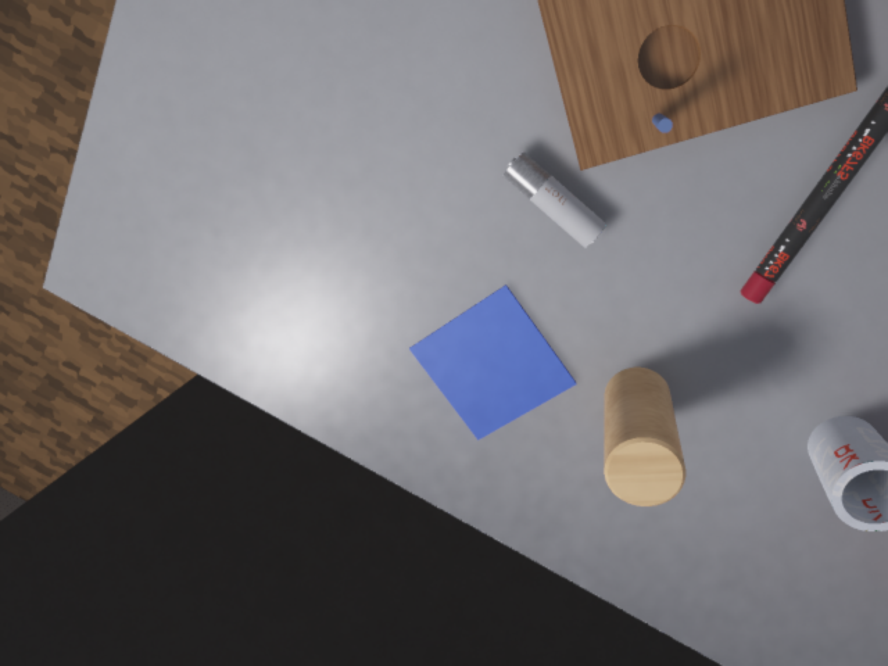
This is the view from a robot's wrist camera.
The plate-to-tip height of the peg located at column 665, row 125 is 4 cm.
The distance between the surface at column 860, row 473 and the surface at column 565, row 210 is 19 cm.
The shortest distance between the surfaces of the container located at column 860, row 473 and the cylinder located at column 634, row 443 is 7 cm.
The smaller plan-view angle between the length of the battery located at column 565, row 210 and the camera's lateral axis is 39 degrees.
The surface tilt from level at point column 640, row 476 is 0 degrees.
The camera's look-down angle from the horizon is 67 degrees.
